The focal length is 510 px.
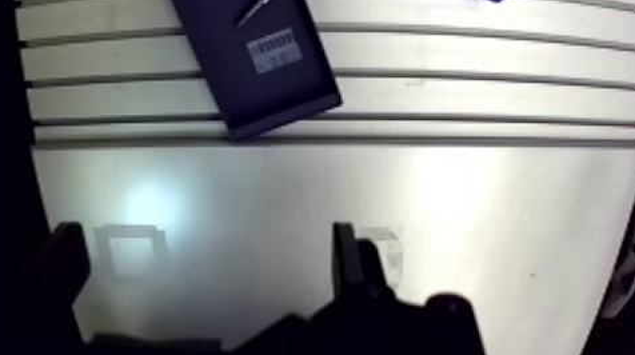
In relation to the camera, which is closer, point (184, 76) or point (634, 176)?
point (184, 76)

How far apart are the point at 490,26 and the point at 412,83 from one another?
11.1 cm

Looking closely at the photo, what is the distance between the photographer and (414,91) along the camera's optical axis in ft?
1.832

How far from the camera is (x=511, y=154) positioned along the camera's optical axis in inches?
22.93

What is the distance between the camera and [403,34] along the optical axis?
531 mm

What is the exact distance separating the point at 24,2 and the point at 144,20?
0.161m

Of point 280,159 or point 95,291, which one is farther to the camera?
point 95,291

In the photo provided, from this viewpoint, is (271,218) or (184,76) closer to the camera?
(184,76)

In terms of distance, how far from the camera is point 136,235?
612 millimetres

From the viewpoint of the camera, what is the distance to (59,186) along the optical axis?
1.912 ft

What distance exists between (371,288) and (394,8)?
45.1 centimetres

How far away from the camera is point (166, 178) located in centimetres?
58.2

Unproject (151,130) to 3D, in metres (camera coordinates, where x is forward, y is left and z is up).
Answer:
(0.571, 0.192, 0.055)

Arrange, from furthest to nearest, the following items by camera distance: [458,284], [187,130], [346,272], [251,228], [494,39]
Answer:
[458,284], [251,228], [187,130], [494,39], [346,272]

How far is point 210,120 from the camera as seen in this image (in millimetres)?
569

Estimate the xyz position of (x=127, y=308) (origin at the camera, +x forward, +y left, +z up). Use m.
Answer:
(0.663, 0.264, -0.184)

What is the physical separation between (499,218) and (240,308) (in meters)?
0.356

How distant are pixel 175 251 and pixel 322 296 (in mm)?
199

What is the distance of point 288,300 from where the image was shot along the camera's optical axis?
0.660m

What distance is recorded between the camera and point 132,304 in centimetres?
66.1

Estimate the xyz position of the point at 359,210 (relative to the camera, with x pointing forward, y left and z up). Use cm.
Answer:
(60.9, -5.0, -3.9)

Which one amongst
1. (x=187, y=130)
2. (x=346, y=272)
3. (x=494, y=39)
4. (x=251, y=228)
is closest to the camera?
(x=346, y=272)

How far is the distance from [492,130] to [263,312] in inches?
14.82
